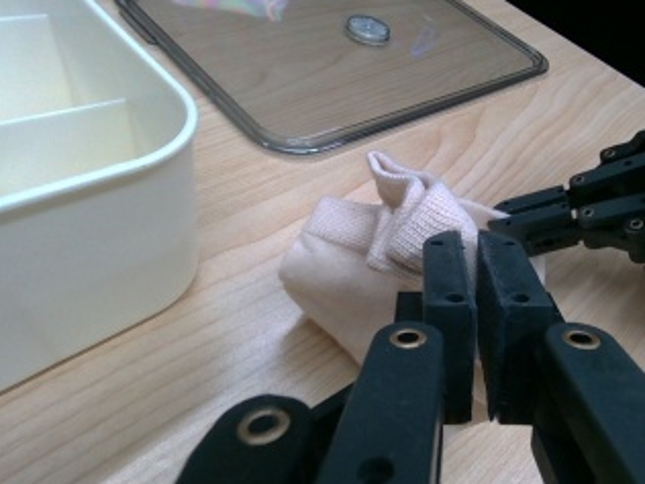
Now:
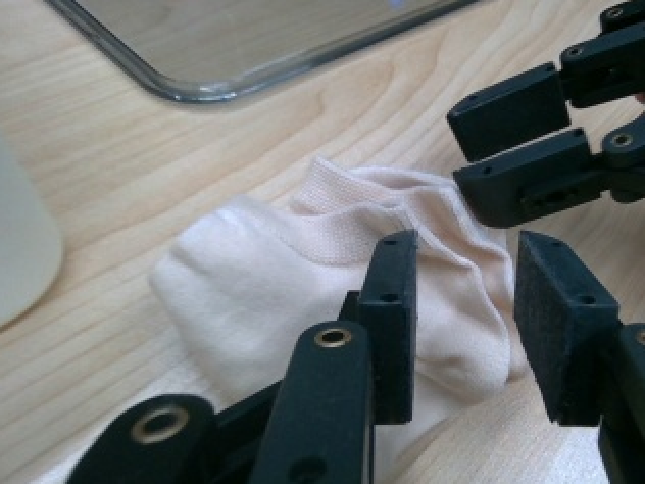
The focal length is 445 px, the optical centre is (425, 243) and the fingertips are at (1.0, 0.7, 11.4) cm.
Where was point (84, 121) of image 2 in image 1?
[203, 160]
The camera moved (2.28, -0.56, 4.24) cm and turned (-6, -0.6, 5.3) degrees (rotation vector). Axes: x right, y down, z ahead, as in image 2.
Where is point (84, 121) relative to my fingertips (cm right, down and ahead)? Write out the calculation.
Match in image 1: (203, 160)
Lens distortion: small
Without the rotation = (203, 160) rotated by (6, 0.6, -5.3) degrees = (195, 133)
Shift in x = 195 − 84 = 111 px
Pixels from centre = 195 − 425 = -230 px
Depth = (focal length × move right − pixels from centre × move ahead) / shift = (445 × 2.28 − (-230) × 4.24) / 111 = (1014.6 − (-975.2)) / 111 = 1989.8 / 111 = 17.9 cm
Right of the camera ≈ -13.9 cm
Down from the camera ≈ -5.0 cm
Offset = (right, down, depth) − fingertips = (-13.9, -5.0, 17.9) − (1.0, 0.7, 11.4) = (-14.9, -5.7, 6.5) cm
Between the fingers? no
